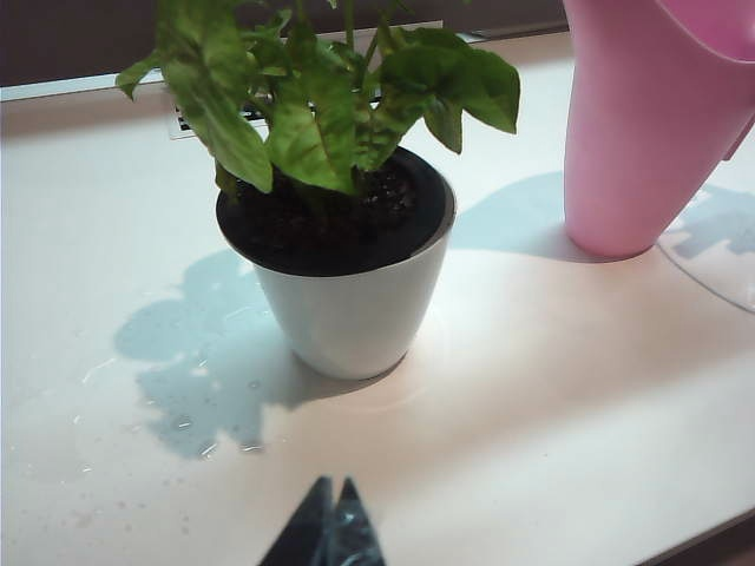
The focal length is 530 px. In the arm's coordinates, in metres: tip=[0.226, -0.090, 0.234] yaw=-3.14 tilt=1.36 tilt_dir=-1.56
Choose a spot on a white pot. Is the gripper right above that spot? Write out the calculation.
White pot: pixel (353, 307)
Spot straight below the gripper: below the picture
Gap right in the picture ≈ -0.012 m
Gap up in the picture ≈ 0.168 m
Picture right, in the arm's axes = (cos(yaw), sin(yaw)) = (cos(-3.14), sin(-3.14)) = (-1.000, -0.002)
Picture up, in the arm's axes = (-sin(yaw), cos(yaw)) = (0.002, -1.000)
Move = gap right * picture right + gap up * picture up = -0.012 * (-1.000, -0.002) + 0.168 * (0.002, -1.000) = (0.012, -0.168) m
New position = tip + move = (0.226, -0.090) + (0.012, -0.168) = (0.238, -0.258) m
Distance to move = sqrt(0.012^2 + (-0.168)^2) = 0.168 m
Lined up (within 0.02 m)? 0.168 >= 0.02, so no
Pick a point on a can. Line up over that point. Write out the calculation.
Can: pixel (643, 118)
Spot straight below the gripper: below the picture
Gap right in the picture ≈ 0.177 m
Gap up in the picture ≈ 0.305 m
Picture right, in the arm's axes = (cos(yaw), sin(yaw)) = (cos(-3.14), sin(-3.14)) = (-1.000, -0.002)
Picture up, in the arm's axes = (-sin(yaw), cos(yaw)) = (0.002, -1.000)
Move = gap right * picture right + gap up * picture up = 0.177 * (-1.000, -0.002) + 0.305 * (0.002, -1.000) = (-0.176, -0.305) m
New position = tip + move = (0.226, -0.090) + (-0.176, -0.305) = (0.050, -0.395) m
Distance to move = sqrt((-0.176)^2 + (-0.305)^2) = 0.352 m
Lined up to begin with (within 0.02 m)? 0.352 >= 0.02, so no
